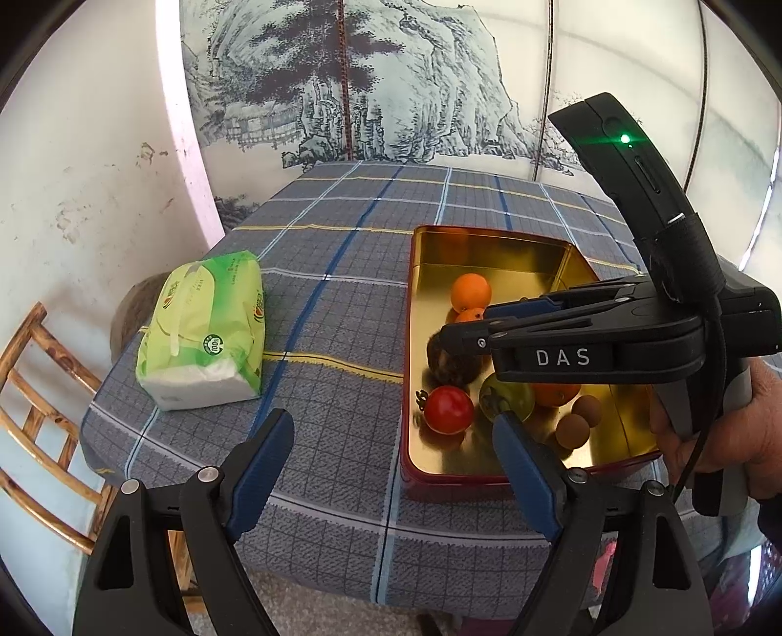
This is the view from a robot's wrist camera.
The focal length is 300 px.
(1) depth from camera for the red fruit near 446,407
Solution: I'd estimate 17.4 cm.
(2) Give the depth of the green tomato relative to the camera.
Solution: 17.6 cm from the camera.
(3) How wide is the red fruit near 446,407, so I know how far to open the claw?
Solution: Around 3.1 cm, I'd say.
